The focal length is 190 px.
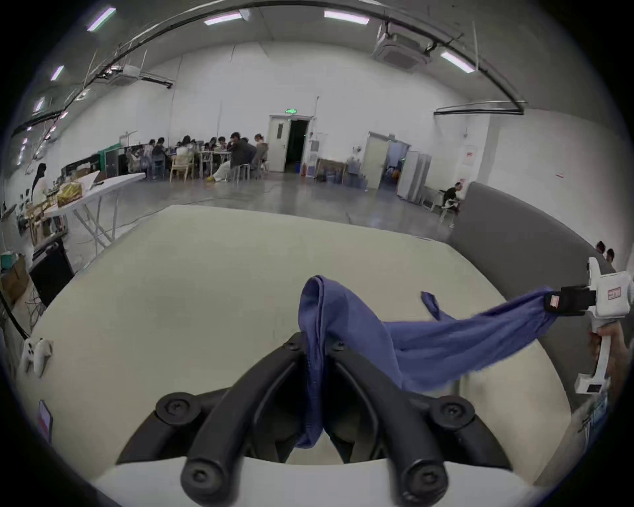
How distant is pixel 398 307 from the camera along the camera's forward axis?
53.5 centimetres

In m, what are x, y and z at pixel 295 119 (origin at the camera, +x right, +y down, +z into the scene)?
(-0.760, -4.771, 5.536)

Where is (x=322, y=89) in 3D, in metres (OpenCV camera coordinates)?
(0.194, -5.665, 4.835)

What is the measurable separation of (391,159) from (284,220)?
7.605 meters

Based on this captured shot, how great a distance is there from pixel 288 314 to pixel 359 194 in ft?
17.339

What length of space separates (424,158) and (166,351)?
7.168 metres

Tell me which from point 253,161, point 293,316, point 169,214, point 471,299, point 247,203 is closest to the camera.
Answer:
point 293,316

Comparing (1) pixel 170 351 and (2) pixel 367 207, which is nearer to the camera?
(1) pixel 170 351

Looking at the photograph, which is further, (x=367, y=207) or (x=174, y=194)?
(x=367, y=207)

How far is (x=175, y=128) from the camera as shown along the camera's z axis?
4.919 meters

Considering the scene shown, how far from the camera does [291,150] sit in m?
6.315

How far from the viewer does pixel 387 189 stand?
7.474m

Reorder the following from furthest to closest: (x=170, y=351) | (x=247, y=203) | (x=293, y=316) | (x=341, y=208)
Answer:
(x=341, y=208) → (x=247, y=203) → (x=293, y=316) → (x=170, y=351)

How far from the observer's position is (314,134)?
5735 mm

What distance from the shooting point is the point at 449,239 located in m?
1.166

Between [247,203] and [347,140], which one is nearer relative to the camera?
[247,203]

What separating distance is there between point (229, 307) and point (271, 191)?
3734 mm

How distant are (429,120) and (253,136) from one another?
673.8cm

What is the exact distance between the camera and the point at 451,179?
20.973ft

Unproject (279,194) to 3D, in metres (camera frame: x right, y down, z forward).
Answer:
(-0.761, -1.219, 3.631)

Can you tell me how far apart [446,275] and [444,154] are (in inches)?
320.03

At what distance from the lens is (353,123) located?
217.59 inches

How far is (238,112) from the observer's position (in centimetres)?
507.4
